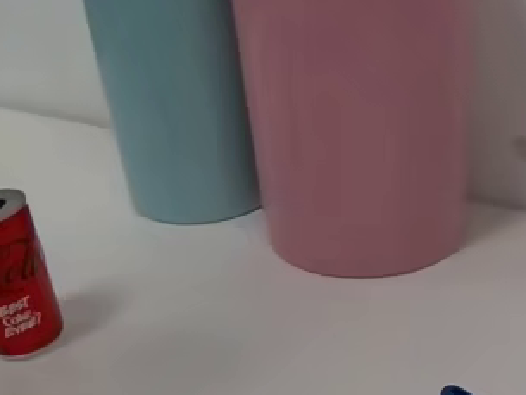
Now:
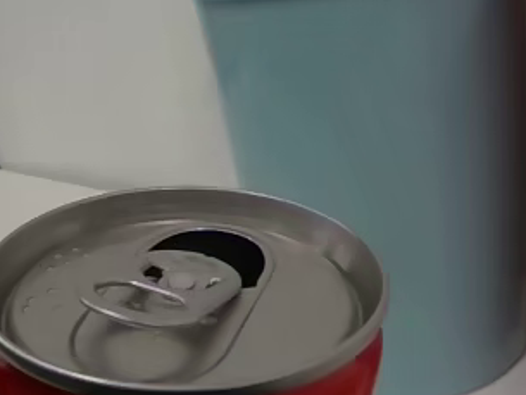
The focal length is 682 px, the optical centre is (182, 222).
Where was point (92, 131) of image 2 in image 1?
[41, 70]
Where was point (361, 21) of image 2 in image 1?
out of view
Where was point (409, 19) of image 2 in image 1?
out of view
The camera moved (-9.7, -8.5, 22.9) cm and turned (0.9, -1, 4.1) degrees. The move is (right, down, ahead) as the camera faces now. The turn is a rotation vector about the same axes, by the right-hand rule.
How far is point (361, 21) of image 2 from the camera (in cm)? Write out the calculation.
Match in image 1: out of view, so can't triangulate
Depth by eye ≈ 25.9 cm
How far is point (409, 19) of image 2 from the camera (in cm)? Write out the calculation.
Match in image 1: out of view, so can't triangulate
Depth by eye ≈ 25.7 cm
